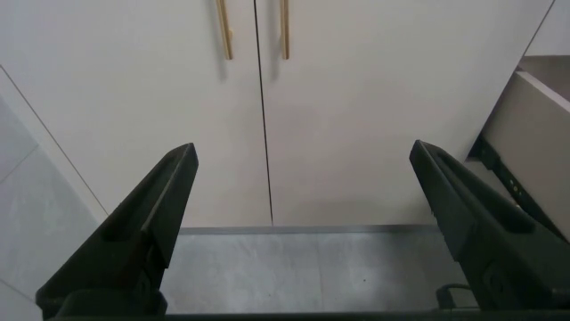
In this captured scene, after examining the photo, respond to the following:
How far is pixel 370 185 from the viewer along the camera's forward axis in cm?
63.4

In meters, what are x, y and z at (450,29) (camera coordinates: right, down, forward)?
(0.235, -0.188, 0.400)

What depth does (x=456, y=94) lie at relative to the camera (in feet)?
1.559

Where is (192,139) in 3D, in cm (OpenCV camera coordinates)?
(-16.6, -4.6, 53.7)

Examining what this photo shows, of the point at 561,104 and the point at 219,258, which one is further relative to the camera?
the point at 219,258

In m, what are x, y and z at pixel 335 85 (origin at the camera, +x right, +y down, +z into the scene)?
(0.083, -0.126, 0.460)

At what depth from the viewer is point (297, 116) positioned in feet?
1.649

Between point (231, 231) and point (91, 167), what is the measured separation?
1.365ft

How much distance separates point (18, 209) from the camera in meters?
0.511

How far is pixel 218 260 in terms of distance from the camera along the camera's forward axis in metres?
0.813

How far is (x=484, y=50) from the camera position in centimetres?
42.2

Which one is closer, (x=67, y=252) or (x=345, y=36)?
(x=345, y=36)

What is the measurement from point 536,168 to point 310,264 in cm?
54.7

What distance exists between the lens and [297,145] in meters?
0.550

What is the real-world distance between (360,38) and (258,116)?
0.202 metres

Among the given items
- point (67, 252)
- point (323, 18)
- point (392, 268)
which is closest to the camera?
point (323, 18)

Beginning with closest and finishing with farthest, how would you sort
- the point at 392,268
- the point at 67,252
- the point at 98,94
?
the point at 98,94 < the point at 67,252 < the point at 392,268

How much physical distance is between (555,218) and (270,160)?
467 millimetres

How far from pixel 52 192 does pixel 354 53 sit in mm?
635

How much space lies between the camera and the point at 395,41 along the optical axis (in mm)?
412

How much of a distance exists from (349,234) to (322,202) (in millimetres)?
244

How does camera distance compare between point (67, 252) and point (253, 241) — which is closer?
point (67, 252)

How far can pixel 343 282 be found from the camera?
2.486 feet
